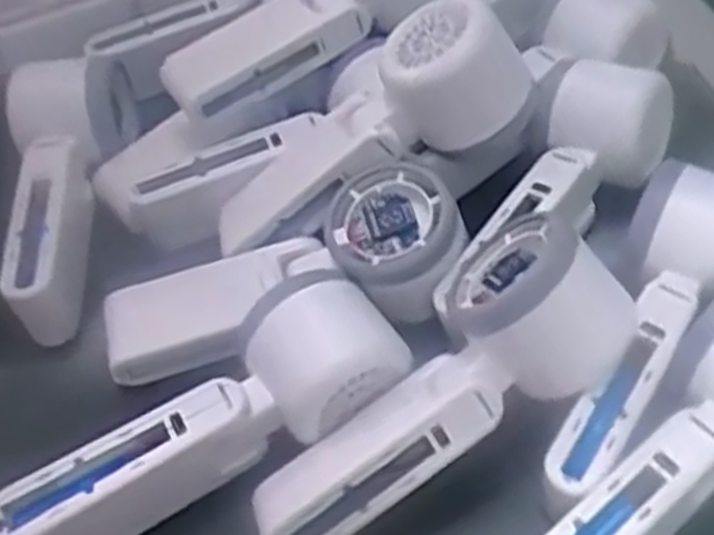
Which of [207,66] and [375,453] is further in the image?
[207,66]

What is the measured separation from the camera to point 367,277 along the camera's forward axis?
0.403m

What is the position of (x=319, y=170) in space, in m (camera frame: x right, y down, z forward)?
(-0.017, -0.044, 0.433)

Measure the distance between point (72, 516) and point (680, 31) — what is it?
38.0 cm

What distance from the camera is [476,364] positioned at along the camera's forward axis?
36.2 centimetres

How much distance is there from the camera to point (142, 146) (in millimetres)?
494

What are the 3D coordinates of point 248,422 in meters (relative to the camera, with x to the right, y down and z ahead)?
(-0.043, 0.062, 0.382)

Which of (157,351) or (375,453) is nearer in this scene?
(375,453)

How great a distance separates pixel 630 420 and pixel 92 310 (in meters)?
0.245

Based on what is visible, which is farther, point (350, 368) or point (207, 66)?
point (207, 66)

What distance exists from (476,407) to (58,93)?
28.6cm

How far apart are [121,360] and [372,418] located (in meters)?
0.120

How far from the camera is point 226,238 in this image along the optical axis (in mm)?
451

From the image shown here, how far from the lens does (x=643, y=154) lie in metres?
0.451

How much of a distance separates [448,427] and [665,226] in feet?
0.427

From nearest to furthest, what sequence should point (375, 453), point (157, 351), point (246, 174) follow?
point (375, 453) < point (157, 351) < point (246, 174)

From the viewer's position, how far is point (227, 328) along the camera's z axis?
42.6 centimetres

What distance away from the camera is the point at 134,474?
0.363 meters

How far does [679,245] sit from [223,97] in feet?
0.728

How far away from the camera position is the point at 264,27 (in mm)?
478

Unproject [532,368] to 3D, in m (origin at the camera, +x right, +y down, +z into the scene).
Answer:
(0.069, 0.040, 0.372)

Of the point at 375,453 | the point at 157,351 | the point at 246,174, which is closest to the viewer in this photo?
the point at 375,453

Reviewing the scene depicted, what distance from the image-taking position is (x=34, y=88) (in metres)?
0.510
